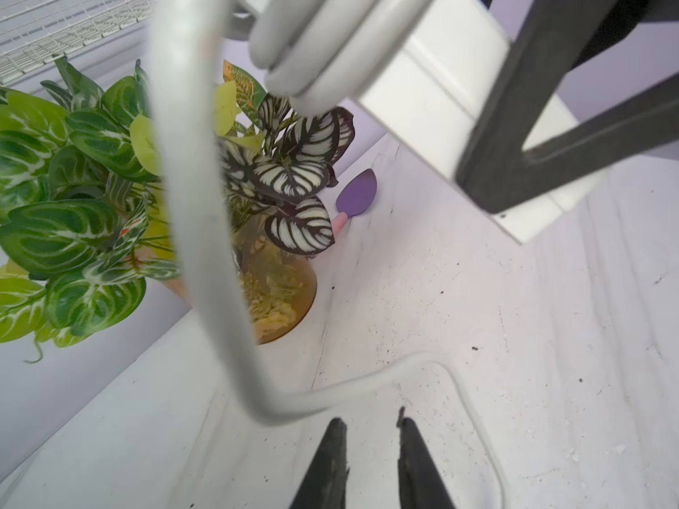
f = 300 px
Question: The strip at (427, 93) sits on which side of the fingers, left or right?
Answer: right

Question: How far into the scene is the strip at (427, 93), counting from the camera (inches)? Number only.
Answer: 2.7

